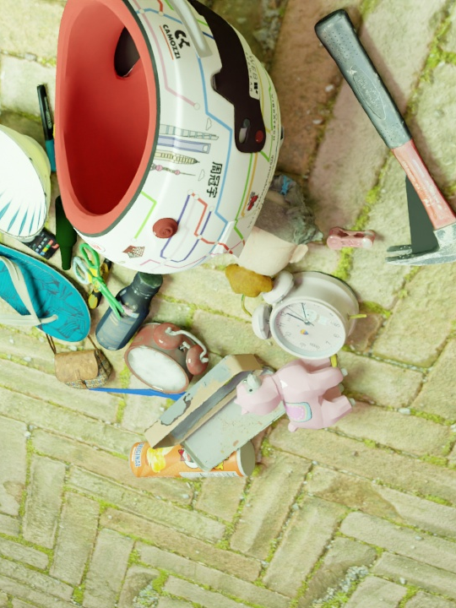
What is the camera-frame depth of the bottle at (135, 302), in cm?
115.6
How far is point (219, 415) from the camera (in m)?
1.138
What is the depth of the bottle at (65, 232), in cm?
112.6
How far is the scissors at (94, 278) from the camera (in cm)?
114.3
